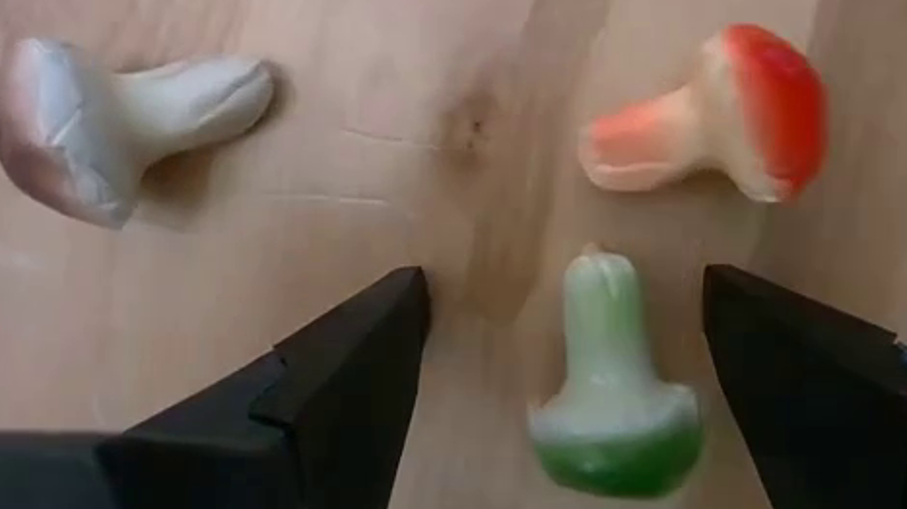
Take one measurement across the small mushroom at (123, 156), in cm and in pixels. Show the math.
Actual span ≈ 2.2 cm
Opposite edges: (116, 228), (131, 75)
Apparent span = √((131 − 116)² + (228 − 75)²) = 154 px
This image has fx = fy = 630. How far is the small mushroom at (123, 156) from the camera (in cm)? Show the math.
Depth = focal length × actual span ÷ apparent span = 630 × 2.2 ÷ 154 = 9.0 cm
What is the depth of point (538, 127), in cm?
10.6
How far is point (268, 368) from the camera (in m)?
0.070
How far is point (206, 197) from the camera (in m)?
0.106
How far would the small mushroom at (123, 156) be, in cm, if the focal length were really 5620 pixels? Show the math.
Depth = focal length × actual span ÷ apparent span = 5620 × 2.2 ÷ 154 = 80.3 cm
